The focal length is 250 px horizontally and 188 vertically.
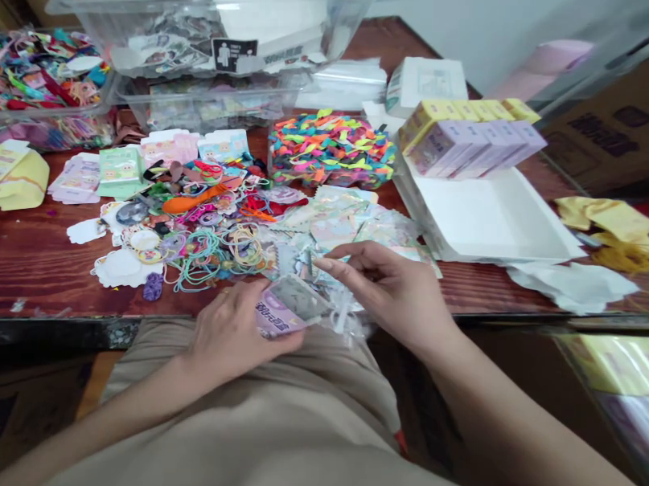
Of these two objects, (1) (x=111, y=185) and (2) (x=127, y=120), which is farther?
(2) (x=127, y=120)

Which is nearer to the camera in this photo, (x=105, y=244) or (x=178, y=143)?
(x=105, y=244)

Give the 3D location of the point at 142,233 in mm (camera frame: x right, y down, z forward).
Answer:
(-254, -15, 306)

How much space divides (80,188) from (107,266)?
8.20 inches

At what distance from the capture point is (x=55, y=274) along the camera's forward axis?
259 millimetres

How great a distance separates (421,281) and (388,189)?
0.319 m

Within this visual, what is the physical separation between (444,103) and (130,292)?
1.955 ft

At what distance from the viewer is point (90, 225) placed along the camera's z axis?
0.299m

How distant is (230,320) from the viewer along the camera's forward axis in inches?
8.85

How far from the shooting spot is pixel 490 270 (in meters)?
0.476

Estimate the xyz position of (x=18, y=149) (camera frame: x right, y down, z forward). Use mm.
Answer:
(-465, -198, 246)

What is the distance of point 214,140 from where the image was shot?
1.364 feet

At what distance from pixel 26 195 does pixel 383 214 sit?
56.5cm

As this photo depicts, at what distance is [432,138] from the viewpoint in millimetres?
457

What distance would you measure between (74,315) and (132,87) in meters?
0.514

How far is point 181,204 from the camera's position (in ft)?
1.019

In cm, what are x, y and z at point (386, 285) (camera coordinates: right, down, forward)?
(4.5, 4.5, 24.4)

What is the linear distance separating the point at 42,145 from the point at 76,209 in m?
0.200

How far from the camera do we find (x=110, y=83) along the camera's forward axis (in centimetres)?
30.9

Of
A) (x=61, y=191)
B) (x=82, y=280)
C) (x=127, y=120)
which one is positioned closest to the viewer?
(x=82, y=280)

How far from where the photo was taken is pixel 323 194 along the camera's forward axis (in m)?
0.434

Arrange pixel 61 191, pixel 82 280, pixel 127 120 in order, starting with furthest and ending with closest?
pixel 127 120, pixel 61 191, pixel 82 280

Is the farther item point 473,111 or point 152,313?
point 473,111
